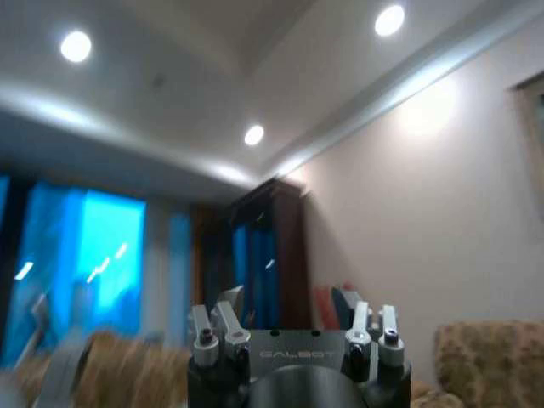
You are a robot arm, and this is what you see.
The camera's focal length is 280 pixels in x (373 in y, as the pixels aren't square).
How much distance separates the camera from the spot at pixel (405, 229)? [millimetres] About 2169mm.
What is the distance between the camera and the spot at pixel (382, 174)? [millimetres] About 2378mm.
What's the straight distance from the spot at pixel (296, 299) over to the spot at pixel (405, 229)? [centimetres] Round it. About 107cm.
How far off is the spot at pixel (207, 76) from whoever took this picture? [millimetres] About 2324mm.
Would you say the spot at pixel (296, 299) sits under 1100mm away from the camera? No.
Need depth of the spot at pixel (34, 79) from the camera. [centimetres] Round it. About 215cm.
